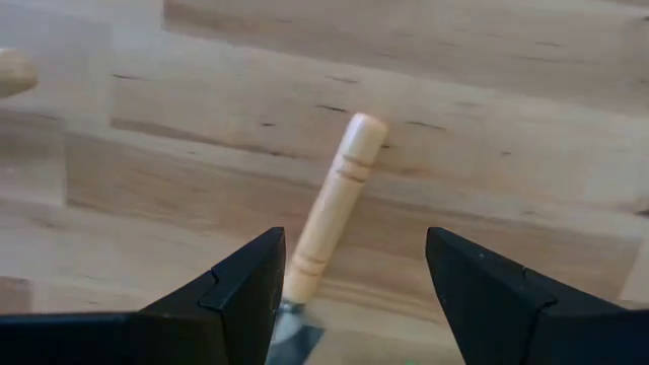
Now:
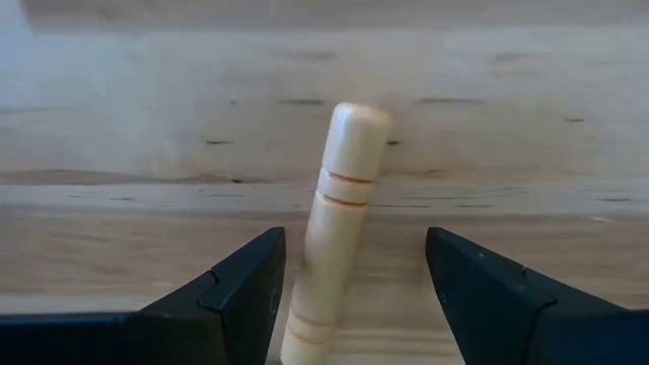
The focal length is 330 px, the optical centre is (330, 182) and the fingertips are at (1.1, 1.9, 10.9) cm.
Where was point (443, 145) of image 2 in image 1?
[418, 154]
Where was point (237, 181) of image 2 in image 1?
[274, 154]
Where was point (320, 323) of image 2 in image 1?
[317, 261]
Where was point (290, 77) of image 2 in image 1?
[327, 91]
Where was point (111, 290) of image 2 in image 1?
[160, 219]
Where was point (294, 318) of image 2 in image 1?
[299, 257]
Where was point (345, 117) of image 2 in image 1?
[359, 122]
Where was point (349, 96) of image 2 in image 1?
[363, 110]
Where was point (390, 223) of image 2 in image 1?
[375, 202]
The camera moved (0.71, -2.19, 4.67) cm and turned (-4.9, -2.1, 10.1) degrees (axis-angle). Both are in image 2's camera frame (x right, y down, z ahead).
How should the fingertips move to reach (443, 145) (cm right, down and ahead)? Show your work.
Match in image 1: (418, 154)
Lens distortion: small
Without the rotation = (418, 154) rotated by (4.9, 2.1, -10.1) degrees = (423, 108)
Disparity in y = 108 - 145 = -37 px
Pixels from centre = 108 - 182 = -74 px
Depth = (focal length · move down - pixels from centre · move ahead) / disparity = (330 · (-2.19) - (-74) · 4.67) / (-37) = (-722.7 - (-345.58)) / (-37) = -377.12 / (-37) = 10.2 cm
Right of the camera = (x - centre x) · depth / focal length = (443 - 330) · 10.2 / 330 = 3.5 cm
Down from the camera = (y - centre y) · depth / focal length = (145 - 182) · 10.2 / 330 = -1.1 cm
From the fingertips = (right, down, depth) - fingertips = (3.5, -1.1, 10.2) - (1.1, 1.9, 10.9) = (2.4, -3.0, -0.7) cm
Between the fingers? no
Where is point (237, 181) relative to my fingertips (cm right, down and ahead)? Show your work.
Match in image 1: (274, 154)
Lens distortion: small
Without the rotation = (274, 154) rotated by (4.9, 2.1, -10.1) degrees = (279, 135)
Disparity in y = 135 - 181 = -46 px
Pixels from centre = 135 - 182 = -47 px
Depth = (focal length · move down - pixels from centre · move ahead) / disparity = (330 · (-2.19) - (-47) · 4.67) / (-46) = (-722.7 - (-219.49)) / (-46) = -503.21 / (-46) = 10.9 cm
Right of the camera = (x - centre x) · depth / focal length = (237 - 330) · 10.9 / 330 = -3.1 cm
Down from the camera = (y - centre y) · depth / focal length = (181 - 182) · 10.9 / 330 = 0.0 cm
From the fingertips = (right, down, depth) - fingertips = (-3.1, 0.0, 10.9) - (1.1, 1.9, 10.9) = (-4.2, -1.9, 0.0) cm
Between the fingers? maybe
